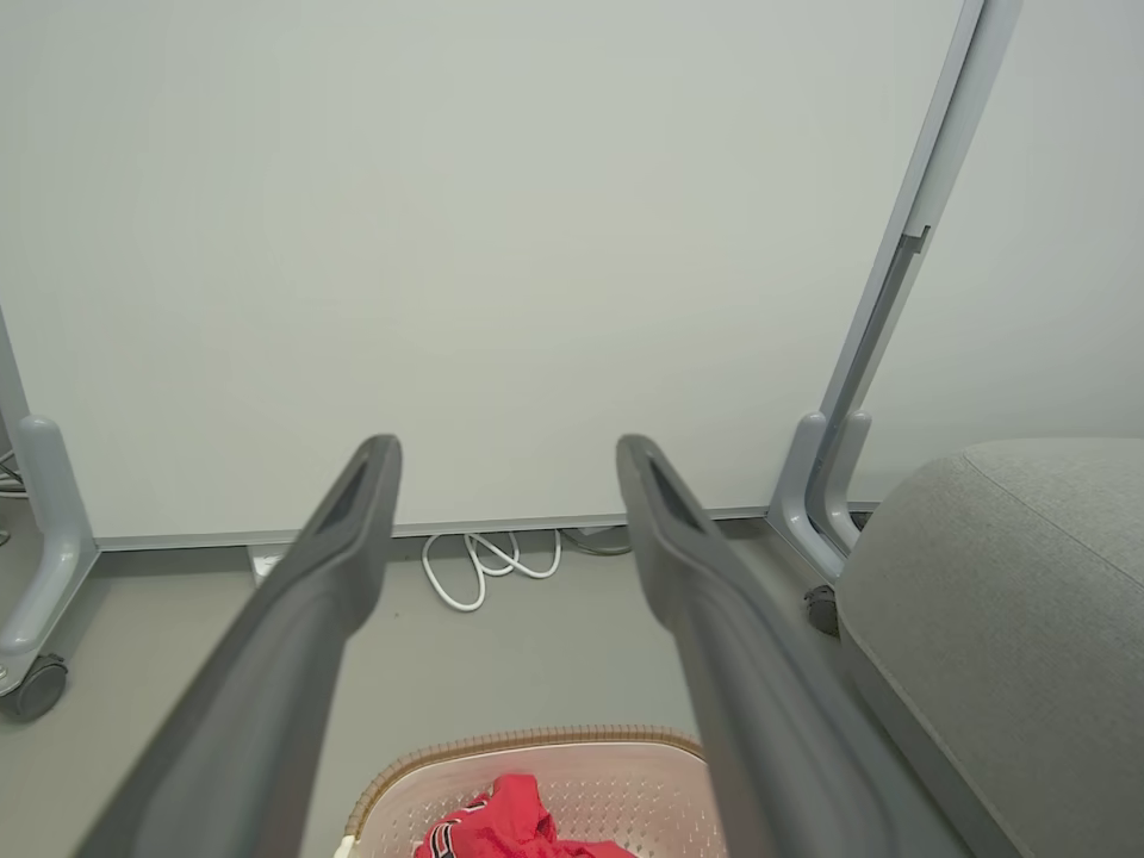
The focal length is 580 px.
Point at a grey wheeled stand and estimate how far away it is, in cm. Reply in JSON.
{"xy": [19, 675], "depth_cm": 53.2}
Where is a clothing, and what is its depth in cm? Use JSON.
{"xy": [501, 826], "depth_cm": 37.9}
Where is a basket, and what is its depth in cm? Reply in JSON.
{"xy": [622, 776], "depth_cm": 46.1}
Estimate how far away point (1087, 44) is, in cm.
62.5
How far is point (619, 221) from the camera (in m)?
0.626
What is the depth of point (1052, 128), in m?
0.668
